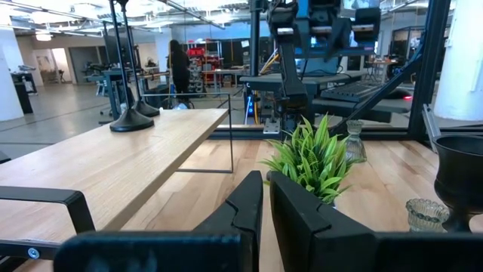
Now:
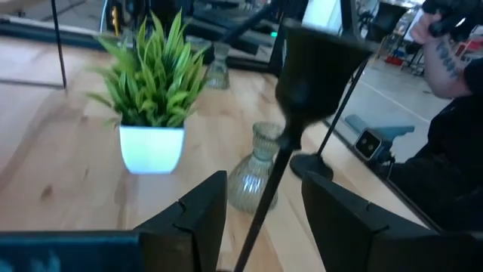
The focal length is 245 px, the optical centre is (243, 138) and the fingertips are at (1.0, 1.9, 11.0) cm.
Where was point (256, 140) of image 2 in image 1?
[412, 219]
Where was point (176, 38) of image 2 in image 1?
[323, 133]
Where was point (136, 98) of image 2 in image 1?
[297, 183]
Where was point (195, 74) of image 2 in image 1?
[340, 158]
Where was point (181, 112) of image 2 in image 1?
[332, 192]
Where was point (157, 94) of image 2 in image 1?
[312, 178]
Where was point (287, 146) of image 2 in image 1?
[457, 230]
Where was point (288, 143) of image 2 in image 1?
[457, 228]
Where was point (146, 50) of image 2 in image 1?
[302, 147]
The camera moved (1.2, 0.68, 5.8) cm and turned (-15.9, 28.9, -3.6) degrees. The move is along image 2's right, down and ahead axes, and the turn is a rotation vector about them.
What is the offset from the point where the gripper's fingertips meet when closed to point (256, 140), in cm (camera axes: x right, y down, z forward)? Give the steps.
Match in image 1: (412, 219)
Lens distortion: small
Corrected for the turn = (412, 219) rotated by (15.9, -28.9, 3.6) degrees = (261, 145)
Parallax in x = 261 - 256 = 5 px, too small to triangulate
Estimated depth ≈ 25.3 cm
Right of the camera = (x - centre x) * depth / focal length = (256 - 243) * 25.3 / 245 = 1.3 cm
Down from the camera = (y - centre y) * depth / focal length = (140 - 138) * 25.3 / 245 = 0.2 cm
From the fingertips = (right, down, depth) - fingertips = (1.3, 0.2, 25.3) - (1.0, 1.9, 11.0) = (0.3, -1.7, 14.3) cm
Is that point where the fingertips would close? no
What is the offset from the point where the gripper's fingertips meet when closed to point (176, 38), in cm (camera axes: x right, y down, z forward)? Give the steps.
Match in image 1: (323, 133)
Lens distortion: small
Corrected for the turn = (323, 133) rotated by (15.9, -28.9, 3.6) degrees = (199, 64)
Parallax in y = 64 - 38 = 26 px
Pixels from centre = 64 - 138 = -74 px
Depth = (focal length * move down - pixels from centre * move ahead) / parallax = (245 * 0.68 - (-74) * 5.8) / 26 = (166.6 - (-429.2)) / 26 = 595.8 / 26 = 22.9 cm
Right of the camera = (x - centre x) * depth / focal length = (176 - 243) * 22.9 / 245 = -6.3 cm
Down from the camera = (y - centre y) * depth / focal length = (38 - 138) * 22.9 / 245 = -9.3 cm
From the fingertips = (right, down, depth) - fingertips = (-6.3, -9.3, 22.9) - (1.0, 1.9, 11.0) = (-7.3, -11.2, 11.9) cm
Is that point where the fingertips would close? no
